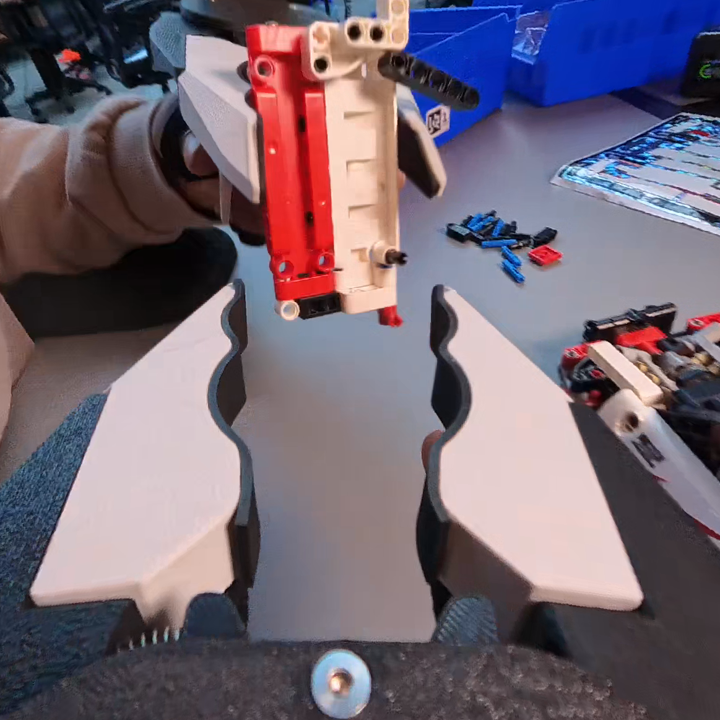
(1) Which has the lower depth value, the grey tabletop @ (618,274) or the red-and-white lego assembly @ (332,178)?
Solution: Going with the red-and-white lego assembly.
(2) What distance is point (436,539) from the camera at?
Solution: Roughly 76 millimeters.
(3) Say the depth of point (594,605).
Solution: 63 millimeters or so.
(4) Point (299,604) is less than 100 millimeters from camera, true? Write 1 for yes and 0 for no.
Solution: 0
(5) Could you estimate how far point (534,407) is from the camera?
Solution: It's roughly 92 millimeters from the lens.
